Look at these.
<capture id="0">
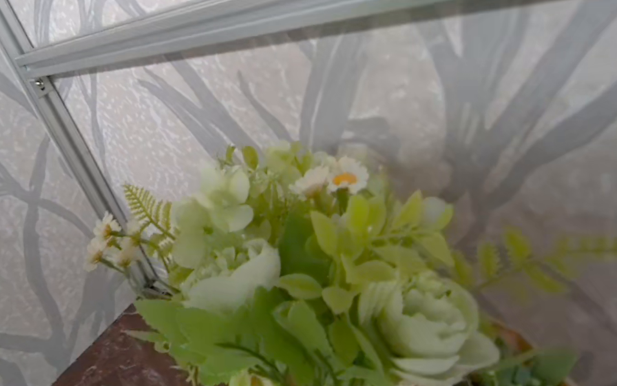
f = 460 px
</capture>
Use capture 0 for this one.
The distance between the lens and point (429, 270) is 23.3 centimetres.
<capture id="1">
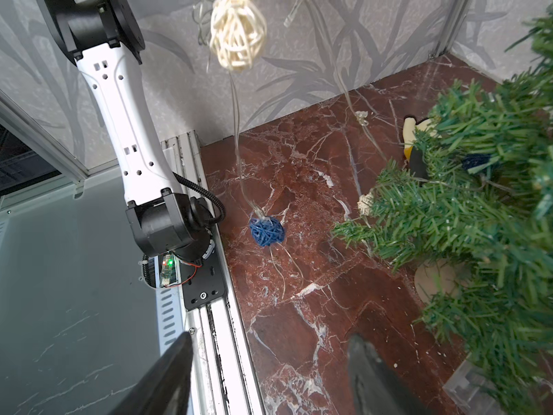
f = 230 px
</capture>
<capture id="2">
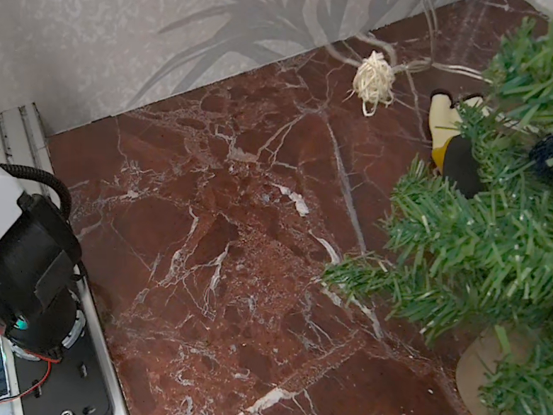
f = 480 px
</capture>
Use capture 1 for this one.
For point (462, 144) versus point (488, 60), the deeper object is point (488, 60).
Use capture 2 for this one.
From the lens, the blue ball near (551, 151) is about 25.2 centimetres away.
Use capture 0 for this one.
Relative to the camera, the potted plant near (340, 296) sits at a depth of 21.1 centimetres.
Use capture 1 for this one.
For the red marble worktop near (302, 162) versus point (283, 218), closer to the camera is point (283, 218).
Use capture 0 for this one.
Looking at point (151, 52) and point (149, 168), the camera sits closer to point (151, 52).
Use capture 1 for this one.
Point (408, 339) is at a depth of 32.4 centimetres.
